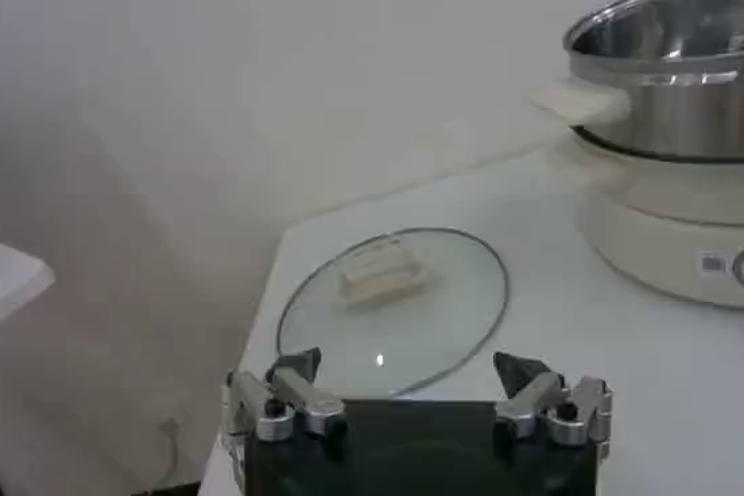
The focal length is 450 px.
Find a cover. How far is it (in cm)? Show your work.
Pixel: (392, 310)
Edges: (277, 354), (506, 273)
Size in the image = sqrt((506 - 277)^2 + (354 - 273)^2) = 243 px
True size: about 28.1 cm
Depth = focal length * true size / size in the image = 450 * 28.1 / 243 = 52.0 cm
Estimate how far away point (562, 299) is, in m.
0.452
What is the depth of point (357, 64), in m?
0.658
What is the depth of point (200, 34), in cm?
64.1
